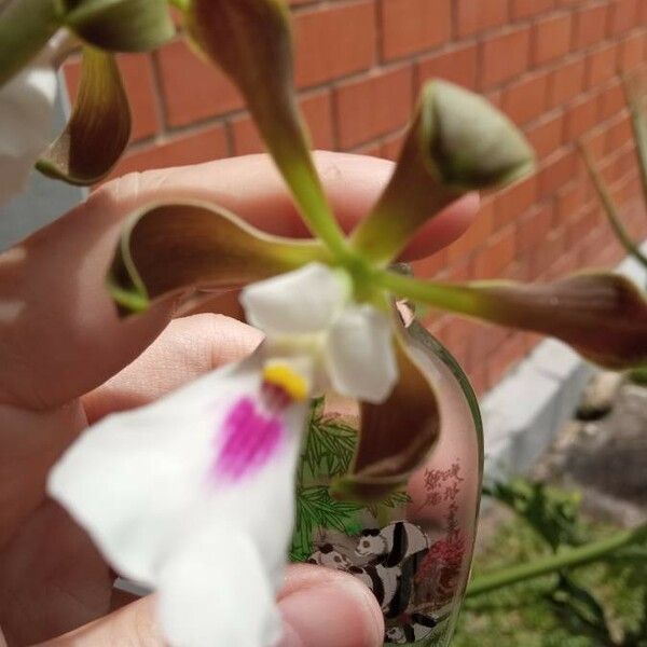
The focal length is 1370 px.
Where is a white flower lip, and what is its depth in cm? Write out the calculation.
Location: (190, 506)
Edges: (166, 398), (226, 644)
Span in pixels = sqrt((226 - 166)^2 + (644 - 398)^2) = 253 px
Real span ≈ 3.3 cm
Depth = focal length * real span / span in pixels = 1370 * 3.3 / 253 = 17.9 cm
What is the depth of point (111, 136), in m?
0.215
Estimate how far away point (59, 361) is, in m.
0.261
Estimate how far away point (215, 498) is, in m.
0.180
